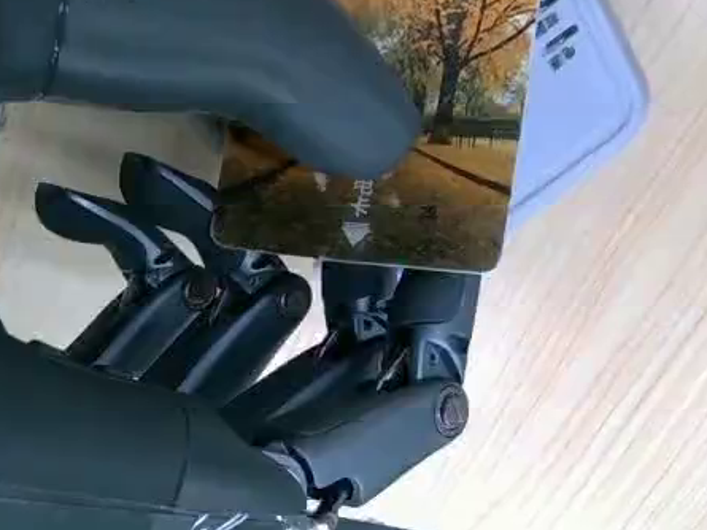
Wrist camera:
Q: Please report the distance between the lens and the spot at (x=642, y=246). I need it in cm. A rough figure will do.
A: I'd estimate 21 centimetres.
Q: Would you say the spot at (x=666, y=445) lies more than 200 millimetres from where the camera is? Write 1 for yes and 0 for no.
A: 1
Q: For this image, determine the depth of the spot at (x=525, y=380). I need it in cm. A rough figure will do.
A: The camera is 22 centimetres from the spot at (x=525, y=380).
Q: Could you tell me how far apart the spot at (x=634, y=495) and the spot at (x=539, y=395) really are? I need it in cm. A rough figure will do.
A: Best guess: 7 centimetres.
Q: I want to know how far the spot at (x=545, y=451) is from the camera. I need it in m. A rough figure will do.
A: Around 0.23 metres.
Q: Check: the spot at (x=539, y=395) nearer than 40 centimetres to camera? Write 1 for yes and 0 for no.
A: 1
